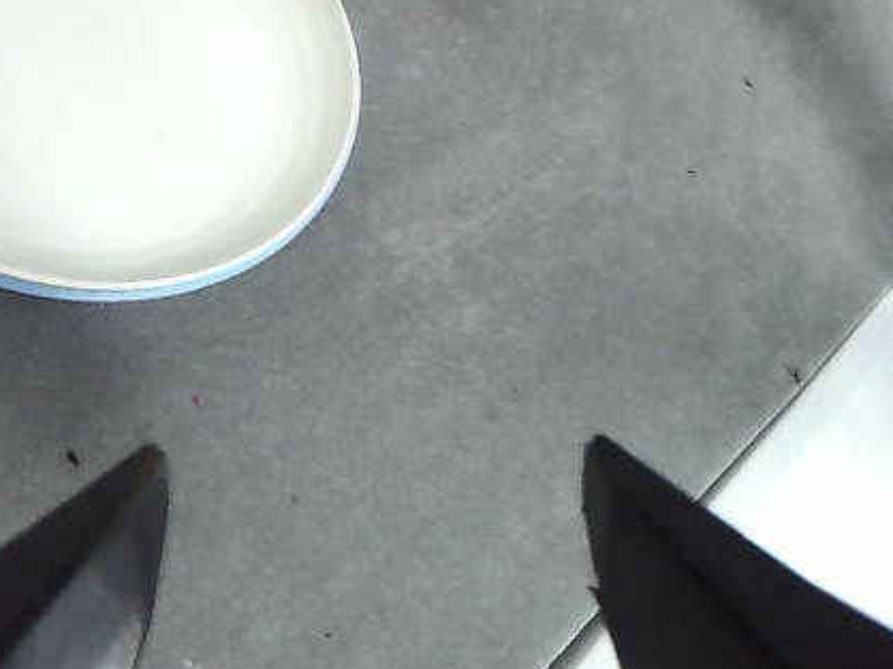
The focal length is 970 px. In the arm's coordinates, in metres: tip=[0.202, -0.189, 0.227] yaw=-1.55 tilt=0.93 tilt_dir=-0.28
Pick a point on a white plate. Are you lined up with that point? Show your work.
White plate: at (30, 22)
Going straight down, the gripper lands at: (129, 656)
Error right in the image: about -0.063 m
Error up in the image: about 0.203 m
Image right, in the arm's axes = (cos(yaw), sin(yaw)) = (cos(-1.55), sin(-1.55)) = (0.021, -1.000)
Image up, in the arm's axes = (-sin(yaw), cos(yaw)) = (1.000, 0.021)
Move = error right * image right + error up * image up = -0.063 * (0.021, -1.000) + 0.203 * (1.000, 0.021) = (0.202, 0.067) m
Target = tip + move = (0.202, -0.189) + (0.202, 0.067) = (0.404, -0.122) m
Distance to move = sqrt(0.202^2 + 0.067^2) = 0.213 m
Lined up (within 0.02 m)? 0.213 >= 0.02, so no
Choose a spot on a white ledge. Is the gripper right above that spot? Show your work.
White ledge: at (876, 514)
Going straight down, the gripper lands at: (129, 656)
Error right in the image: about 0.327 m
Error up in the image: about 0.071 m
Image right, in the arm's axes = (cos(yaw), sin(yaw)) = (cos(-1.55), sin(-1.55)) = (0.021, -1.000)
Image up, in the arm's axes = (-sin(yaw), cos(yaw)) = (1.000, 0.021)
Move = error right * image right + error up * image up = 0.327 * (0.021, -1.000) + 0.071 * (1.000, 0.021) = (0.078, -0.326) m
Target = tip + move = (0.202, -0.189) + (0.078, -0.326) = (0.280, -0.515) m
Distance to move = sqrt(0.078^2 + (-0.326)^2) = 0.335 m
Lined up (within 0.02 m)? 0.335 >= 0.02, so no
